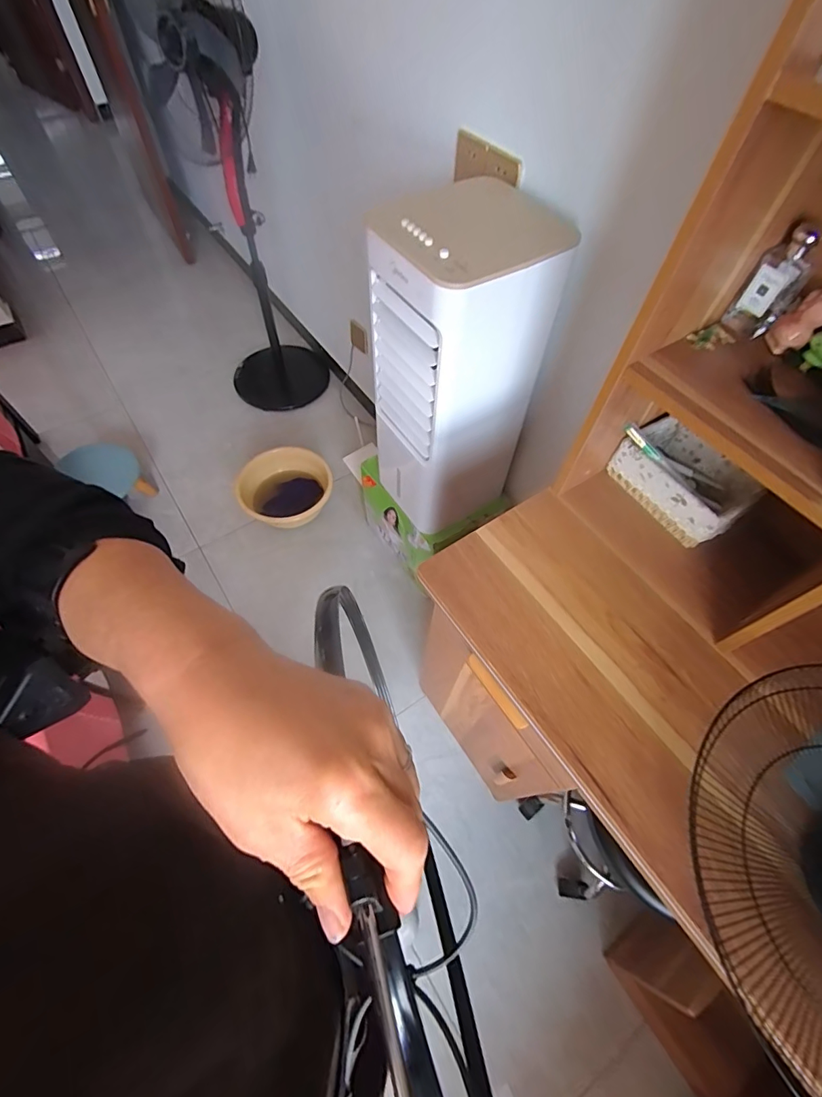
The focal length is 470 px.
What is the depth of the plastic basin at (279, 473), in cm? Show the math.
Opposite edges: (234, 487), (332, 487)
Actual size ≈ 32.9 cm
Apparent size = 332 - 234 = 98 px
Depth = focal length × actual size / apparent size = 470 × 32.9 / 98 = 157.8 cm
